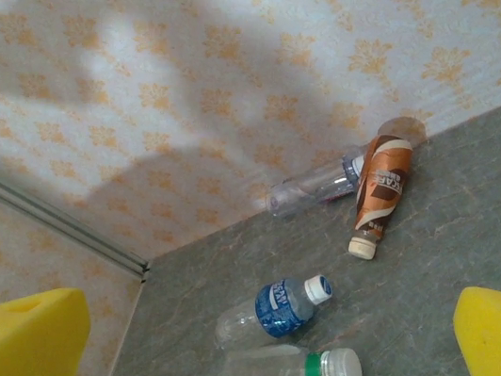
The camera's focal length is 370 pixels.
Prompt: Which way should the gripper move sideways to back away from the white cap @ (x=317, y=287), left or right, from the camera's view?
[1] left
[2] right
Response: 1

Prompt: Sweeping a ruler's edge bottom-to-top across the picture, which object does it meet first, the unlabelled bottle @ (x=283, y=369) or the white cap @ (x=317, y=287)?
[1] the white cap
[2] the unlabelled bottle
Response: 2

Prompt: From the wrist camera's view, if the gripper slides right, is it moving away from or toward the white cap @ (x=317, y=287)?
[1] toward
[2] away from
Response: 1

